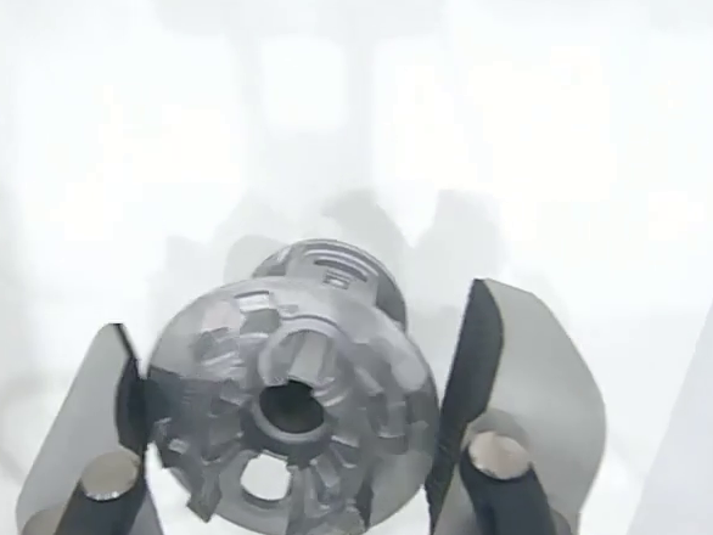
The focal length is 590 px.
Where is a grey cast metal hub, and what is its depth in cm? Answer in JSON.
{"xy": [296, 372], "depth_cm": 9.9}
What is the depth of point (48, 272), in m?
0.172
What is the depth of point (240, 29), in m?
0.138
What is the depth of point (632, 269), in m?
0.143
